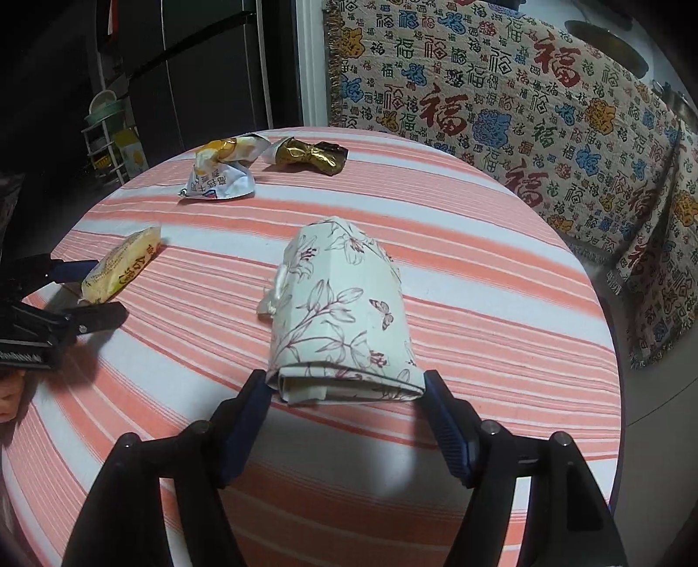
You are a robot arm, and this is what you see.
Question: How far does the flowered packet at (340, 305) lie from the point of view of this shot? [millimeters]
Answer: 99 mm

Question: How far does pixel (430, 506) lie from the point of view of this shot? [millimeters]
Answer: 85 mm

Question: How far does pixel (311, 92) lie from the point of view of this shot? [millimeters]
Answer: 520 mm

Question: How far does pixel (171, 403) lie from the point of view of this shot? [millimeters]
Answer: 111 mm

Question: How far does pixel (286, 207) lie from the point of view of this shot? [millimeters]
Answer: 217 mm

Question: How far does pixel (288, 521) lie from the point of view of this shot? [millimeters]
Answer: 81 mm

